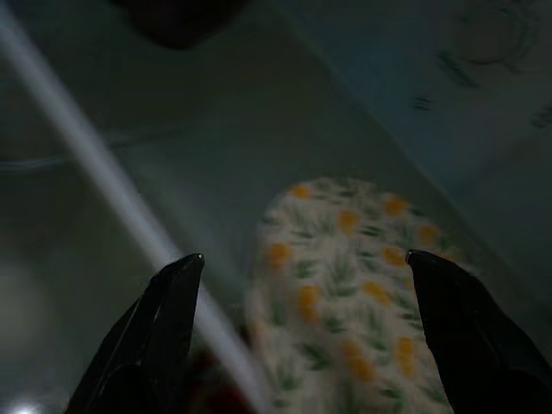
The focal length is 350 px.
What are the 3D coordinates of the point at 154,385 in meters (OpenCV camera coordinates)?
(-0.025, 0.037, 0.071)

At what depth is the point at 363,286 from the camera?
0.197 m

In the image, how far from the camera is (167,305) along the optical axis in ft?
0.267

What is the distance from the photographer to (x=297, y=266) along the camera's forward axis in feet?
0.638

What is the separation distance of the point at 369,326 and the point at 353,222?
0.244 feet

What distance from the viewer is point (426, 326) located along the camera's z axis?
0.096 m

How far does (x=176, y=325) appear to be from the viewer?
0.085 metres

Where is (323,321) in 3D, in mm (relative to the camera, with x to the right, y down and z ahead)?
(23, 59, 175)

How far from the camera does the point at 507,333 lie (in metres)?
0.072

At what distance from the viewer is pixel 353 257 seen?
0.211 m

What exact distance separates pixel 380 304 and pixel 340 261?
0.033 metres

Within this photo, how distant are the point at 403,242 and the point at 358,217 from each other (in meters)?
0.036

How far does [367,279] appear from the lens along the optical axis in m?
0.203

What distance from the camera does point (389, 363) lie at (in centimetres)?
16.5

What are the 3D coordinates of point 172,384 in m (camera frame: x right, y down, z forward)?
(-0.024, 0.042, 0.081)

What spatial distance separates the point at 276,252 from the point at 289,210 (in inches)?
1.34
